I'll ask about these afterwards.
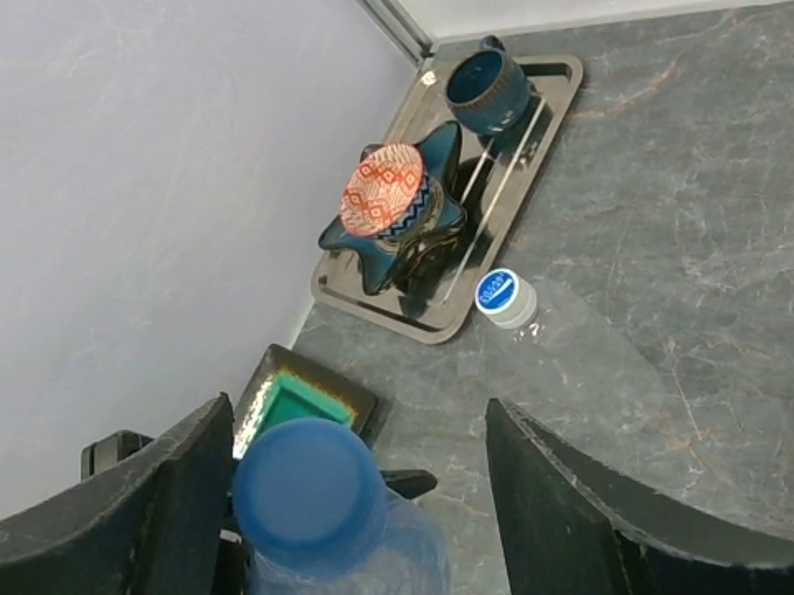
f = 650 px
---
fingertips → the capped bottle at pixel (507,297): 238mm
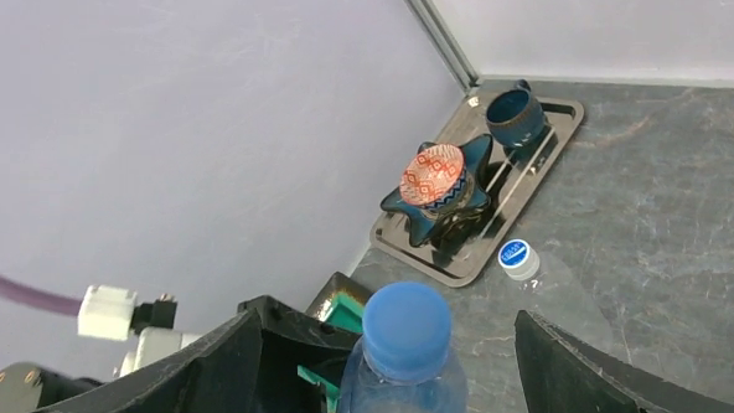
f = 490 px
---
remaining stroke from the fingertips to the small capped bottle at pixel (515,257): 186mm
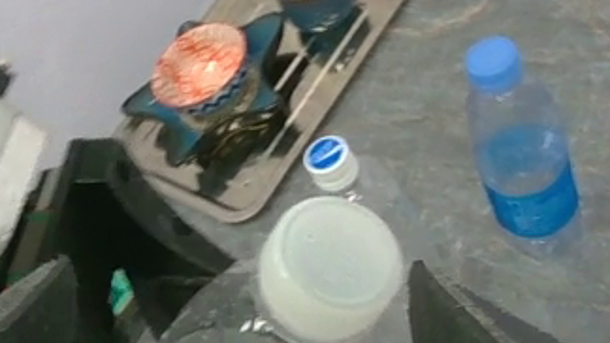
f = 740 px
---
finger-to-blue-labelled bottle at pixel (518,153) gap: 387mm
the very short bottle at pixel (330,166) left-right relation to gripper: Right
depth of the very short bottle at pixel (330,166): 470mm
